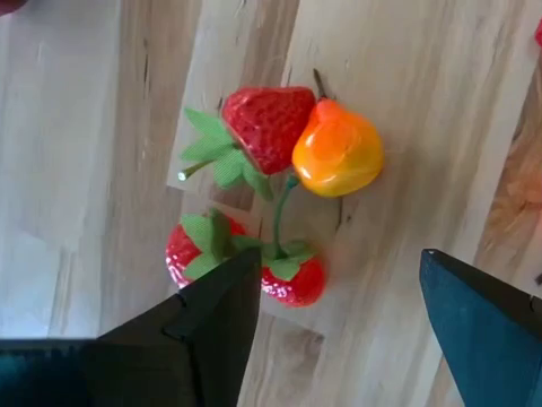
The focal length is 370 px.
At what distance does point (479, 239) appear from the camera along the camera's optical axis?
0.12m

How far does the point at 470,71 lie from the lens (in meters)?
0.12

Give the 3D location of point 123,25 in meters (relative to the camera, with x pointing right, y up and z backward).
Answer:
(-0.068, 0.083, -0.176)

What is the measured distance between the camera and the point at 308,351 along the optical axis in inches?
5.84

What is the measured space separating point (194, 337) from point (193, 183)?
0.11m

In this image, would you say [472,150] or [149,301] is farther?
[149,301]

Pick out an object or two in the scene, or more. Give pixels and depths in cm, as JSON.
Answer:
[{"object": "orange fruit", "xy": [337, 155], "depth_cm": 11.2}]

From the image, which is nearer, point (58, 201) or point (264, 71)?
point (264, 71)

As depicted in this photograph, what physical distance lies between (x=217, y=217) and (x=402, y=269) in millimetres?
72

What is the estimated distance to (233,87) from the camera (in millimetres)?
156

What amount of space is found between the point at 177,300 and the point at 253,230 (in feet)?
0.27

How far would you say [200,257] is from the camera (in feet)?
0.44

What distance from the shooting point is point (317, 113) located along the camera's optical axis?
122 mm

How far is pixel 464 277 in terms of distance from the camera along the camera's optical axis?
79 millimetres

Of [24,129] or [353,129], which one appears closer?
[353,129]

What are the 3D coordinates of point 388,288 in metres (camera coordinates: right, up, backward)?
(0.045, -0.032, -0.134)

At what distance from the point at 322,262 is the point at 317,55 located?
3.19 inches

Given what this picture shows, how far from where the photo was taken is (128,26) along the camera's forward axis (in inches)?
6.90
